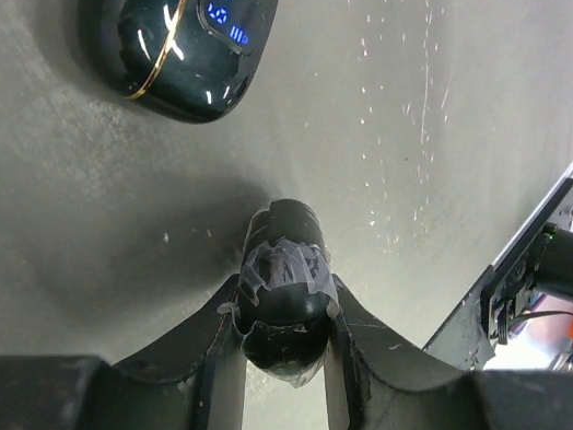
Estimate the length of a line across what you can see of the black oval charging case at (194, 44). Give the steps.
Real span ≈ 4.5 cm
Edge pixels: (81, 44), (265, 44)
Apparent span = 265 − 81 = 184 px
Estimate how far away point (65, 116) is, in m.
0.10
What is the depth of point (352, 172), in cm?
18.7
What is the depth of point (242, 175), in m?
0.14
